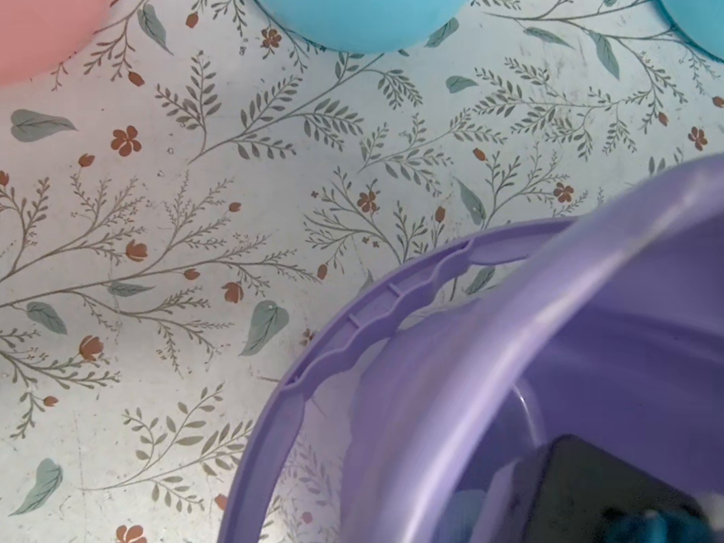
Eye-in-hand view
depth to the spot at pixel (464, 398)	6.1 cm.
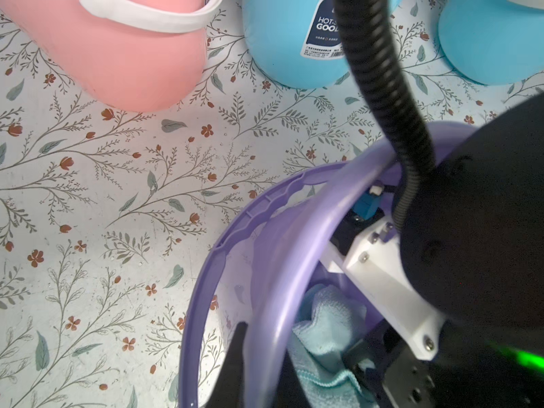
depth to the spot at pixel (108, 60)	18.5 cm.
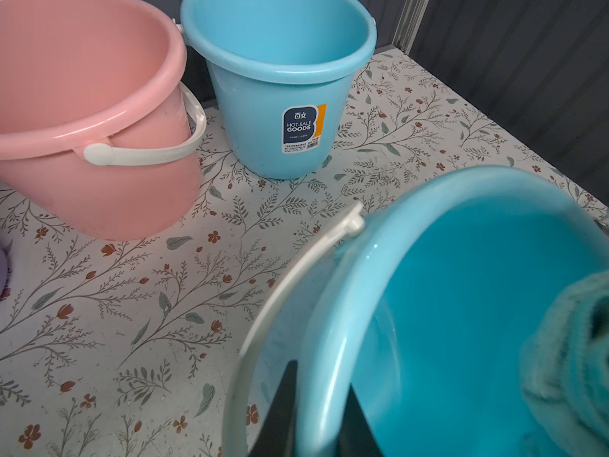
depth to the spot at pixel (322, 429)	6.2 cm.
